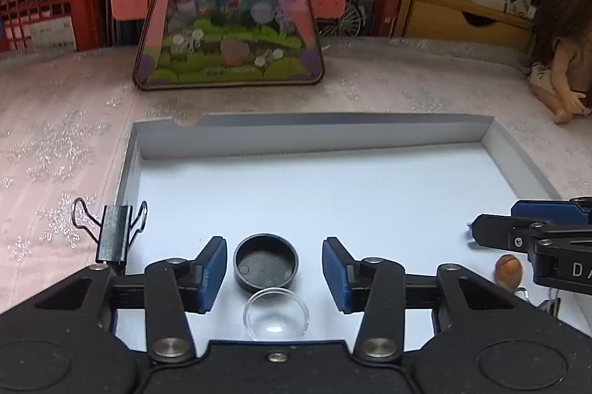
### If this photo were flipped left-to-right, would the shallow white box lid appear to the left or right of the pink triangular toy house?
Left.

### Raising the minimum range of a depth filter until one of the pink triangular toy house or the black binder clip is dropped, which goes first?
The black binder clip.

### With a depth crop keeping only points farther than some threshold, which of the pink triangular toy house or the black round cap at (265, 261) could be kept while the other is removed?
The pink triangular toy house.

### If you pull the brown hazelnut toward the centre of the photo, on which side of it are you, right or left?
Left.

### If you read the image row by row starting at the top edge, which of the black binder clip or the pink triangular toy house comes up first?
The pink triangular toy house.

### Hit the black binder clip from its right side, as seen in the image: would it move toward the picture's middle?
No.

